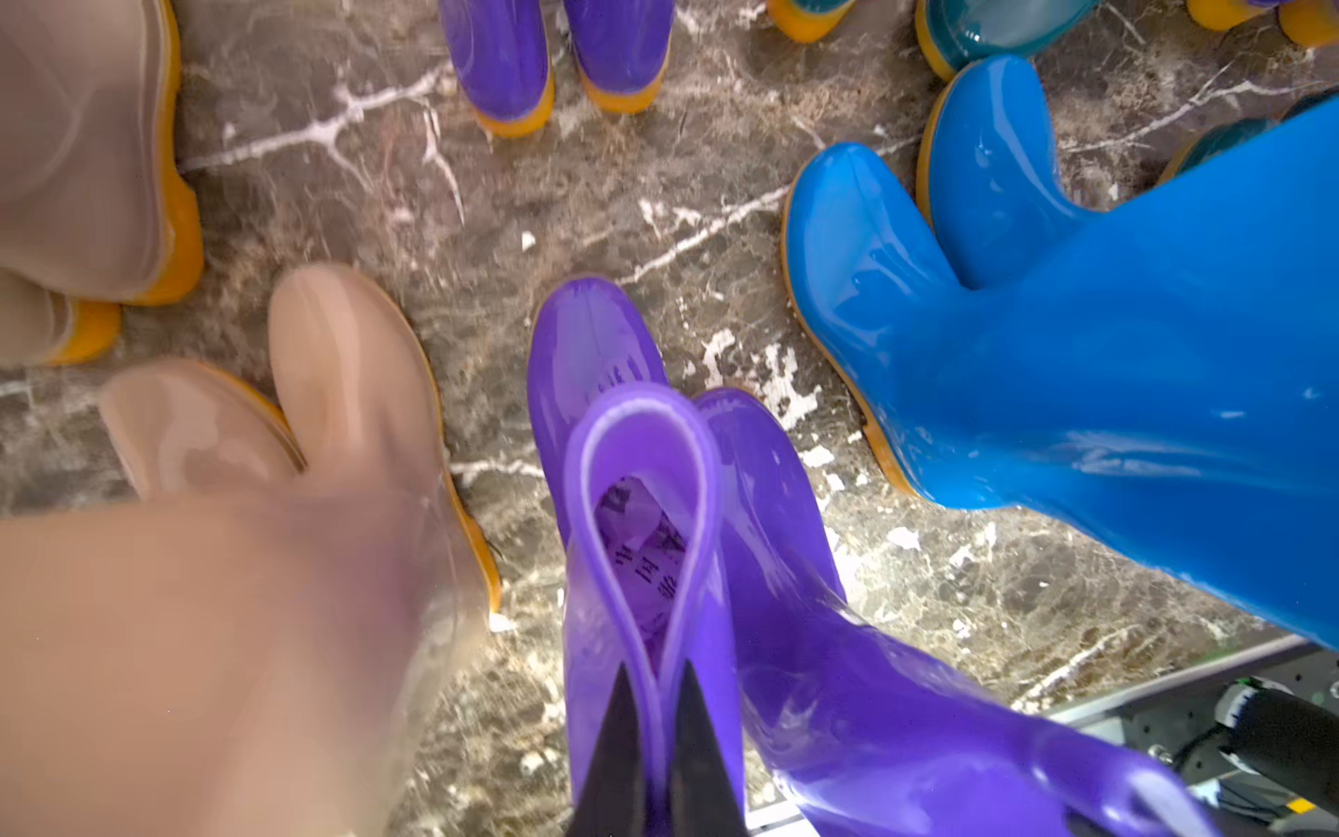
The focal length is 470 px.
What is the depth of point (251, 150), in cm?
30.1
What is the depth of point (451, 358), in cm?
31.7
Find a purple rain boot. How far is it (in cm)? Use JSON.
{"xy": [495, 30], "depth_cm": 22.3}
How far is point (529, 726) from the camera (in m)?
0.331
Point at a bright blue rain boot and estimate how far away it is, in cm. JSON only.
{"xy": [1118, 390], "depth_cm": 17.9}
